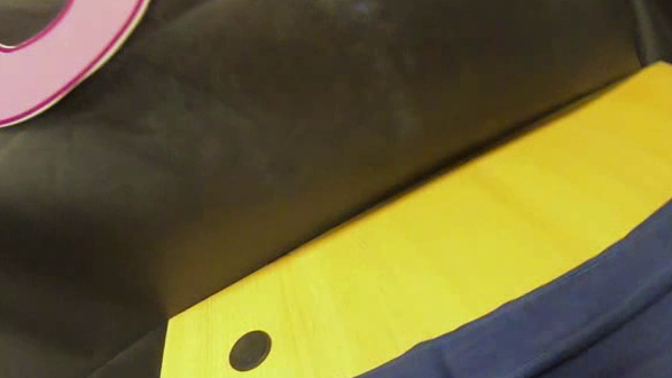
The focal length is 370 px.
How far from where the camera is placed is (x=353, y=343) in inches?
11.64

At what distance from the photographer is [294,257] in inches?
18.27

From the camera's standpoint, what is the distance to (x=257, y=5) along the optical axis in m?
0.31

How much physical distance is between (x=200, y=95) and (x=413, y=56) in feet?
0.76

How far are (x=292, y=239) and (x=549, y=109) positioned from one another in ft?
1.45

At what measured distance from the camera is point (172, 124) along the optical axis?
35.3 cm

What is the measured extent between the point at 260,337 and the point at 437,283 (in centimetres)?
19.6

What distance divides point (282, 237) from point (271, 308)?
111mm

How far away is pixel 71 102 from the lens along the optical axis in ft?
0.96

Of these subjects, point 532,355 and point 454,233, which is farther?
point 454,233

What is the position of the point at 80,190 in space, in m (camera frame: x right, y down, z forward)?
(-0.285, -0.014, 0.347)

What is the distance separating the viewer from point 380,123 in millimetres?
422

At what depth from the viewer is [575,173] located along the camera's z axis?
1.206ft

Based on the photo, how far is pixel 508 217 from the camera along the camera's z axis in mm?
356

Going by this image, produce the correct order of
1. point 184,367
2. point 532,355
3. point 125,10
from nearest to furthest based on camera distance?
point 532,355 < point 125,10 < point 184,367

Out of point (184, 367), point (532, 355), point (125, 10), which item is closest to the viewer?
point (532, 355)

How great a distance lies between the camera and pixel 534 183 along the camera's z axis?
38.2 cm

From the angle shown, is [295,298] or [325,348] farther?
[295,298]

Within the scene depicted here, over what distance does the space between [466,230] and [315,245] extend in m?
0.19

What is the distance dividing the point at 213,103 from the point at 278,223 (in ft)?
0.62

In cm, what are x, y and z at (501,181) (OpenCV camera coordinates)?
(19.9, -2.0, 41.3)

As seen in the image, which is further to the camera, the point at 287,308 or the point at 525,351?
the point at 287,308

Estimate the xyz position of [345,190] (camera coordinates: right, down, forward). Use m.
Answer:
(0.012, 0.002, 0.460)
